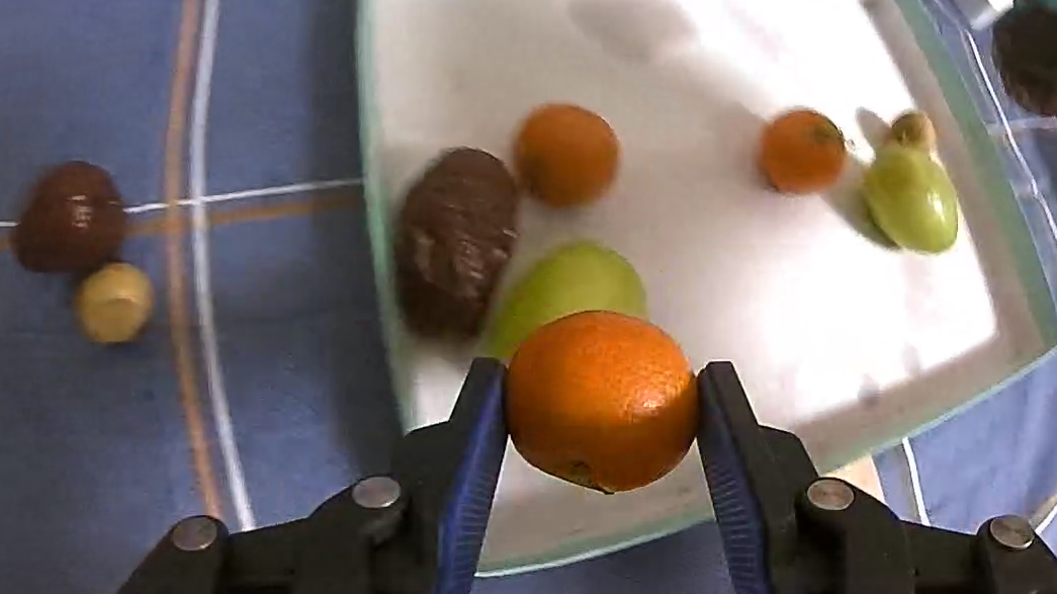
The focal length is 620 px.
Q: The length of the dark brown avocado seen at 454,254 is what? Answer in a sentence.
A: Physically, the dark brown avocado seen at 454,254 is about 0.057 metres in length.
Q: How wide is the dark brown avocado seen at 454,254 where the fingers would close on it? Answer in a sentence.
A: To grasp the dark brown avocado seen at 454,254, the gripper must open about 0.035 metres.
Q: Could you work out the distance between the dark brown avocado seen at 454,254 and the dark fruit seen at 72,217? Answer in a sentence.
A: In the real scene, the dark brown avocado seen at 454,254 and the dark fruit seen at 72,217 are separated by 0.119 metres, point to point.
